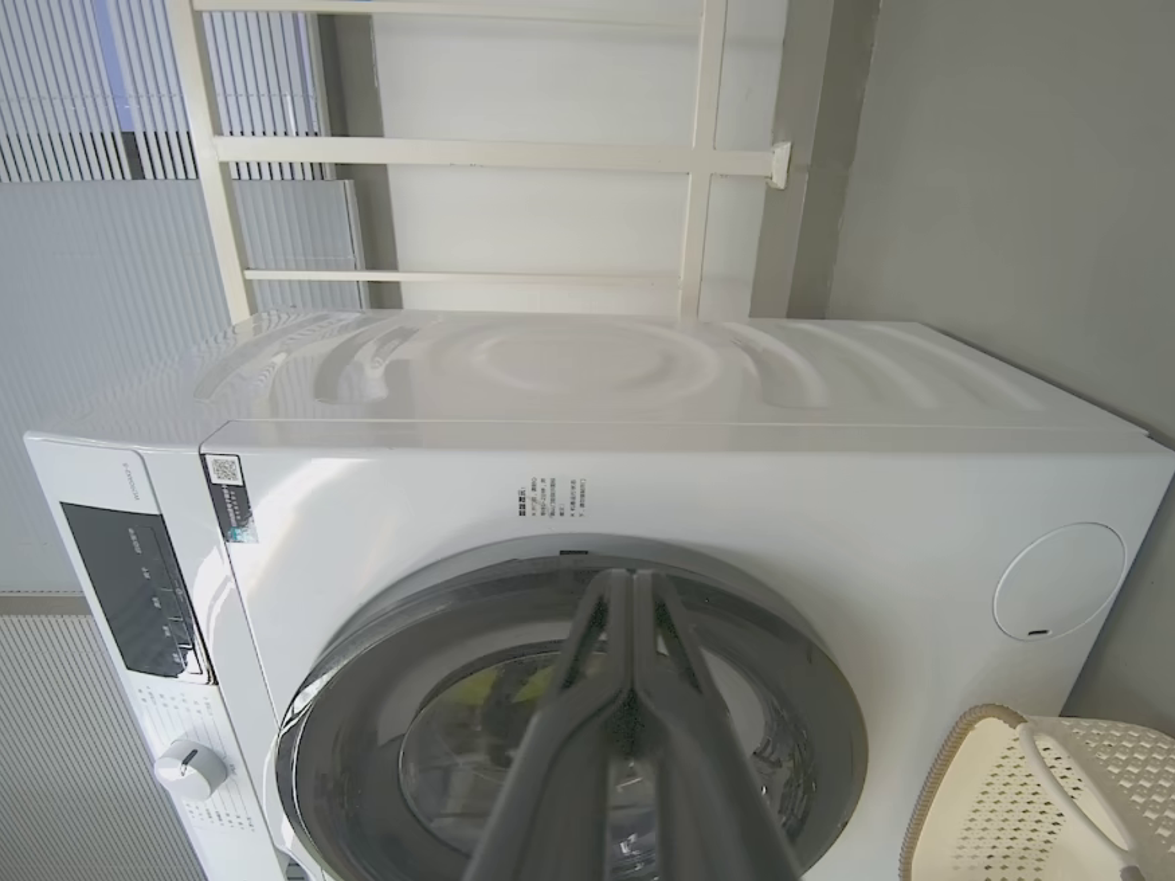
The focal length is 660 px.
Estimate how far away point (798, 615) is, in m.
0.457
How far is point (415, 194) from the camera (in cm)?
112.3
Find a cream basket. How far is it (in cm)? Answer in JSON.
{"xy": [1045, 850], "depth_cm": 58.5}
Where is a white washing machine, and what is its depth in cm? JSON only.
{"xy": [352, 494], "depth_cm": 43.1}
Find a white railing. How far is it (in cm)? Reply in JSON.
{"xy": [693, 159], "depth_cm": 106.0}
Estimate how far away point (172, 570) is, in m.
0.455
